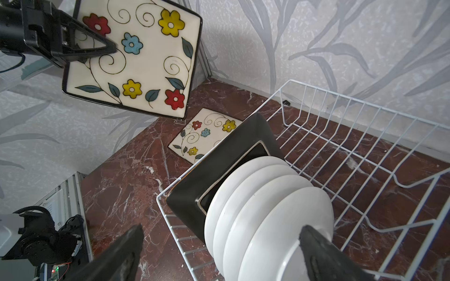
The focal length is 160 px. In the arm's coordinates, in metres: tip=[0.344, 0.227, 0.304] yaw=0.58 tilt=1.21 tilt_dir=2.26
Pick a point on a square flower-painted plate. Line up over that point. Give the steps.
Square flower-painted plate: at (136, 56)
Where the gripper would land: (247, 260)
Gap right in the picture ~ -0.158 m
Gap up in the picture ~ 0.296 m
Picture right, in the arm's axes = (cos(yaw), sin(yaw)) = (cos(0.58), sin(0.58)) = (0.836, 0.548)
Picture up, in the arm's axes = (-sin(yaw), cos(yaw)) = (-0.548, 0.836)
Move = gap right * picture right + gap up * picture up = -0.158 * (0.836, 0.548) + 0.296 * (-0.548, 0.836) = (-0.294, 0.161) m
Goal = tip + move = (0.344, 0.227) + (-0.294, 0.161) = (0.050, 0.388) m
Length of the move = sqrt((-0.294)**2 + 0.161**2) = 0.335 m
Lined up before the move (within 0.02 m)? 0.335 >= 0.02, so no
